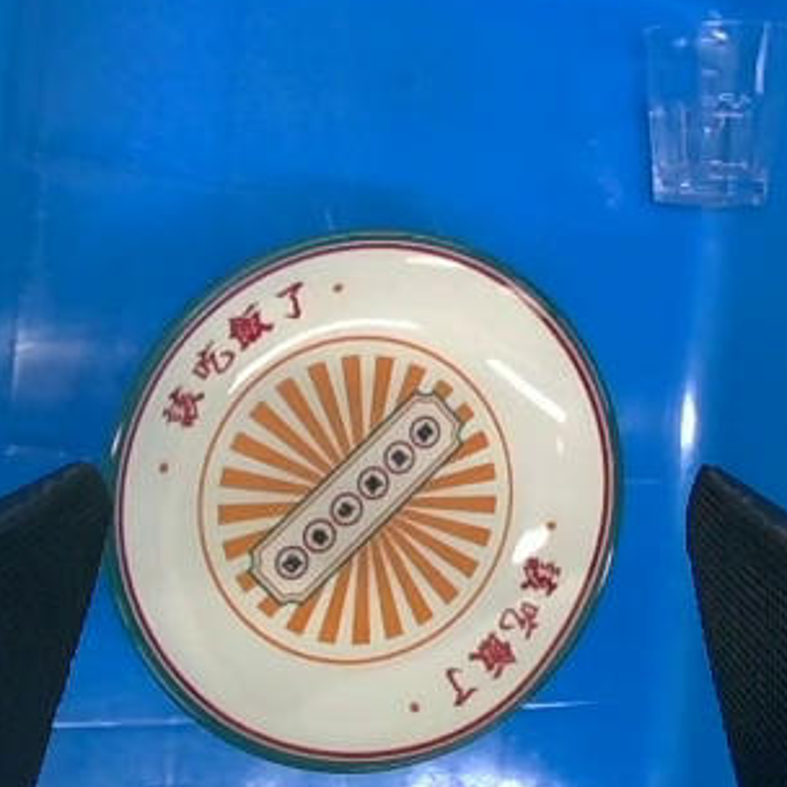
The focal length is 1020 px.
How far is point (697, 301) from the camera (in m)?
0.463
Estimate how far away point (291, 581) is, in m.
0.376
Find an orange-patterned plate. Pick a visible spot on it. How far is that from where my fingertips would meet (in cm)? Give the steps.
Where the fingertips would meet: pixel (390, 483), depth ≈ 14.9 cm
Orange-patterned plate: pixel (366, 443), depth ≈ 38.4 cm
Ahead = object depth - fingertip depth = 38.4 - 14.9 = 23.5 cm
Right of the fingertips ≈ -1.9 cm
Down from the fingertips ≈ 1.1 cm
Straight-line distance = √(ahead² + right² + down²) = √(23.5² + (-1.9)² + 1.1²) = 23.6 cm
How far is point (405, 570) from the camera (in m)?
0.392
